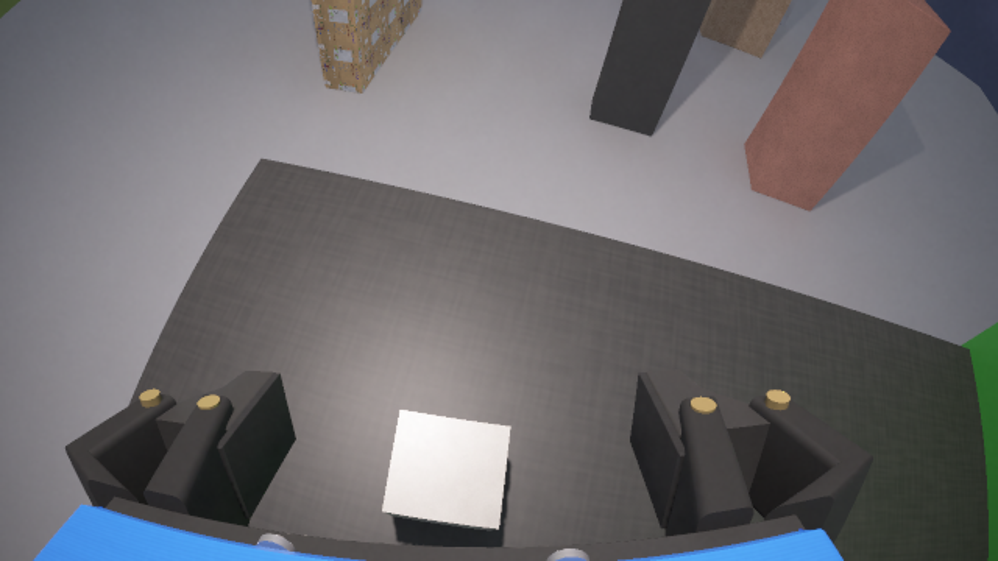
Which way is the block at (448,471), left or right of the gripper jaws?
=> Pretty sure it's left.
Along the gripper's pointing direction, would the block at (448,471) lie beyond a 23cm advance?
=> no
how do i move the hand so it points straight at the spot at pixel (385,525), left/right and up/down
Roughly is fine.
=> Shift 7cm to the left and 19cm down.
